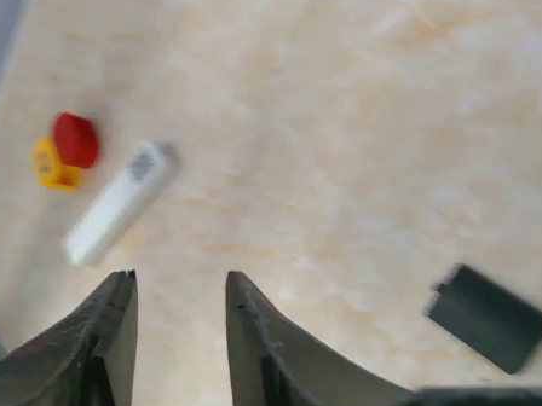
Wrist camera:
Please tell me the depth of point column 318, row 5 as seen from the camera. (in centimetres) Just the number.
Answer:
41.6
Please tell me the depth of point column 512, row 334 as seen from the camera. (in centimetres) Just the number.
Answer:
30.4
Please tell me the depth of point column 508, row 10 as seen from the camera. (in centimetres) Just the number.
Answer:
34.0
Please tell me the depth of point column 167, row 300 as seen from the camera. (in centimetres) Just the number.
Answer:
45.2
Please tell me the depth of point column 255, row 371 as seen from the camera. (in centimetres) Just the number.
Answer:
8.4
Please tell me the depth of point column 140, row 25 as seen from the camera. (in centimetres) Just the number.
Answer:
53.1
